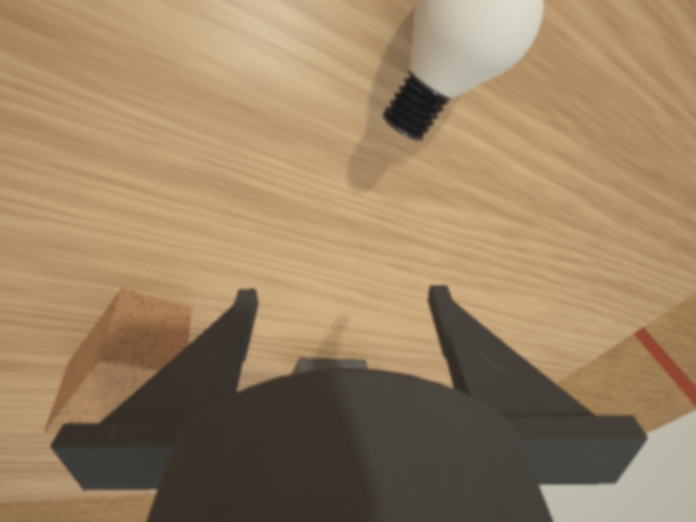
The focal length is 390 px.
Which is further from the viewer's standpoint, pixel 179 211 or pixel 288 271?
pixel 288 271

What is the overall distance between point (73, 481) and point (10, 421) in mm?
115

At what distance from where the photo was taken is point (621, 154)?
18.5 cm

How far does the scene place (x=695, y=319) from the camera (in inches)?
87.91

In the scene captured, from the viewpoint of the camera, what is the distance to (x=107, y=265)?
171 millimetres

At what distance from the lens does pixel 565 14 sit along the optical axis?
130 mm

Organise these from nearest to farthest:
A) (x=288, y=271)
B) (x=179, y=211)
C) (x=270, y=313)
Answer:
(x=179, y=211), (x=288, y=271), (x=270, y=313)

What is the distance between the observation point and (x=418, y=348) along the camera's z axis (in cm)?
28.4

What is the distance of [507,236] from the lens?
0.213 meters

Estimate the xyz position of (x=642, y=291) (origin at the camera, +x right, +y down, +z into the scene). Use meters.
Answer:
(0.210, 0.020, 0.290)

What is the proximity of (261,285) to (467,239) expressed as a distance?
0.362 feet

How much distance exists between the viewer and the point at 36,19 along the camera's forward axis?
10.0 cm

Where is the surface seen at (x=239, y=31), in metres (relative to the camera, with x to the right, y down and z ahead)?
(-0.034, -0.071, 0.113)

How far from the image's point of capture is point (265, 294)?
207 mm

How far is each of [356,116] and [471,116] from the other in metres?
0.048
